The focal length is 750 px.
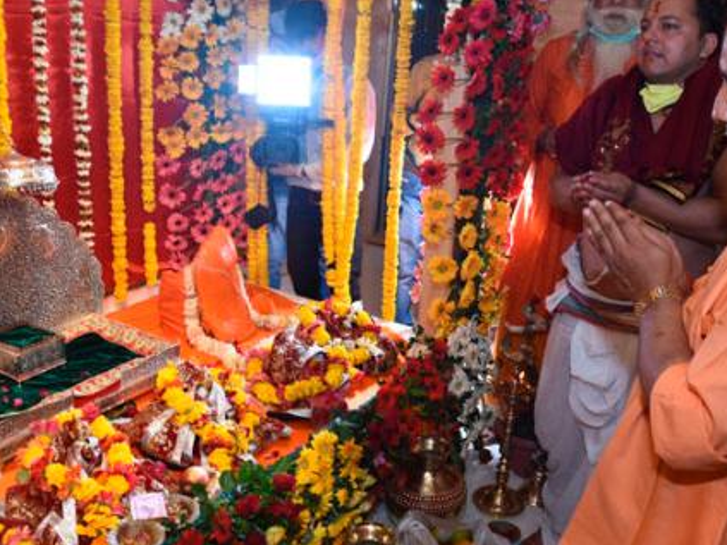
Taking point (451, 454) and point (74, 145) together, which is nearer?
point (451, 454)

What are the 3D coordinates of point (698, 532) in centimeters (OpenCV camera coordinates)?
(75, 58, 163)

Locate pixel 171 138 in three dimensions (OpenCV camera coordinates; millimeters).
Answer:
(-1086, -762, 4331)

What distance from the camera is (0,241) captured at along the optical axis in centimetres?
330

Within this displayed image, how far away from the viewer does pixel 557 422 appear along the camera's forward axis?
3.31 m

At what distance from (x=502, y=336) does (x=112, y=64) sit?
2.56 m

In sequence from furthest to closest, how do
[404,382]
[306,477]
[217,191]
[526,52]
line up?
[217,191]
[526,52]
[404,382]
[306,477]

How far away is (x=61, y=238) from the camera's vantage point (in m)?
3.49

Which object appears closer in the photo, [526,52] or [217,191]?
[526,52]

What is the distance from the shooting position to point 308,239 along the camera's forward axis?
482cm

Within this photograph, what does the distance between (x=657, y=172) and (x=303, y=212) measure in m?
2.45

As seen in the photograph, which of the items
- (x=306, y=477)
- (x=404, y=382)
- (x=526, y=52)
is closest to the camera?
(x=306, y=477)

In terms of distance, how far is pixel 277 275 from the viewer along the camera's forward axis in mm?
4931

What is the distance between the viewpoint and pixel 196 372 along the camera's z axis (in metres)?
3.18

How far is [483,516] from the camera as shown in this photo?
3361 millimetres

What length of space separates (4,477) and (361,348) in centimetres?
153

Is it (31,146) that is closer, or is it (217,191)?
(31,146)

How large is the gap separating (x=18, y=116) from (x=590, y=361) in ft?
9.23

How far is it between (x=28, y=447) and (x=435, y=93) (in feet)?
7.46

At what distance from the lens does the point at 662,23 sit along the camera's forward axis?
2.79 metres

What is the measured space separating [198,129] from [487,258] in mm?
1850

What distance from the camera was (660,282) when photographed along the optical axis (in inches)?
65.2

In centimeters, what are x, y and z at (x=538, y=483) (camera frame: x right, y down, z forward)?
(82, 99, 348)
